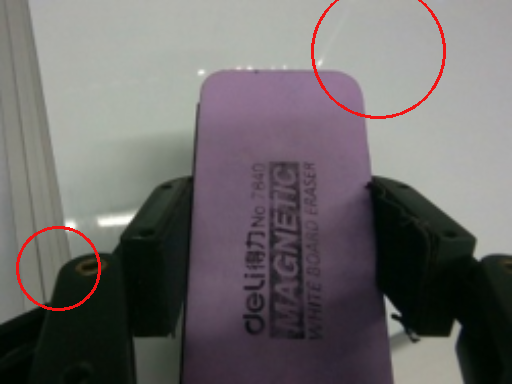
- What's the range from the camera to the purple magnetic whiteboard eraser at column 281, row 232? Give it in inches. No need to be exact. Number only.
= 3
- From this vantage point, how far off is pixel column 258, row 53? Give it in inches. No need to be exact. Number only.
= 8
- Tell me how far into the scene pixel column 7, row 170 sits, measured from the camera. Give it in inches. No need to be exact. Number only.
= 6
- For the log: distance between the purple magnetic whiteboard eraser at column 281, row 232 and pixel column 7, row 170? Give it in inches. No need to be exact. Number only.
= 5
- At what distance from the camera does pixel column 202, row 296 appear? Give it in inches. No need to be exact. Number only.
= 3
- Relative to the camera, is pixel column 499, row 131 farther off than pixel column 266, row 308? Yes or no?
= Yes
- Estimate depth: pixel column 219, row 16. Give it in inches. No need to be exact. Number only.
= 8
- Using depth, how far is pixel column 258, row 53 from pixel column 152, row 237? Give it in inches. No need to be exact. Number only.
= 7
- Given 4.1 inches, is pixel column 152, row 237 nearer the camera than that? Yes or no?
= Yes
